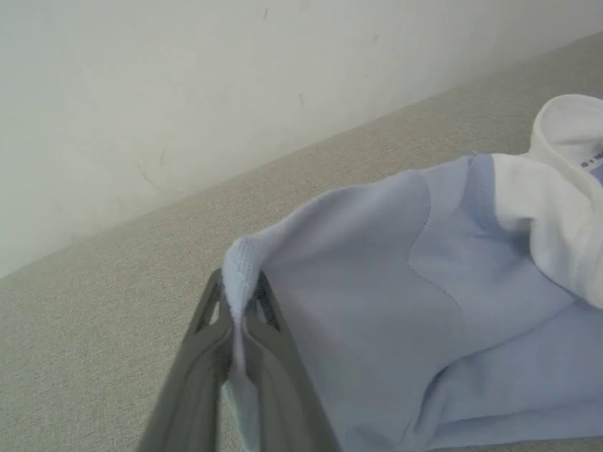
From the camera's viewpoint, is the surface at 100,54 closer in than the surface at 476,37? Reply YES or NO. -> YES
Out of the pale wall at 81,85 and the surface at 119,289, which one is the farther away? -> The pale wall at 81,85 is more distant.
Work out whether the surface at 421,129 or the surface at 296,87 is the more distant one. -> The surface at 296,87 is farther.
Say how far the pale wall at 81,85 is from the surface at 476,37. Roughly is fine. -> Looks like 58 centimeters.
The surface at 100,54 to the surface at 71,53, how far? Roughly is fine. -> 3 centimeters
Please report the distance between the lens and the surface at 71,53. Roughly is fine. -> The depth is 39 centimeters.
